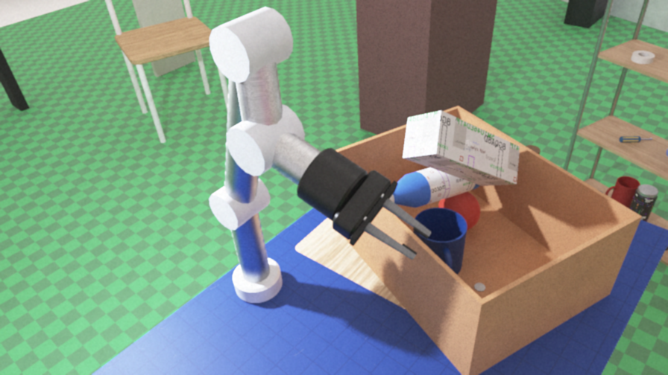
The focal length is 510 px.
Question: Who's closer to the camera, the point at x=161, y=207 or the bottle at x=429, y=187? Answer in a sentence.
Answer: That would be the bottle at x=429, y=187.

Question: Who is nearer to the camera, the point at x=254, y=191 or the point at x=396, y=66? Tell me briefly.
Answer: Looks like the point at x=254, y=191.

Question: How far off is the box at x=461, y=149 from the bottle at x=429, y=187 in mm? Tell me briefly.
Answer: Around 112 mm.

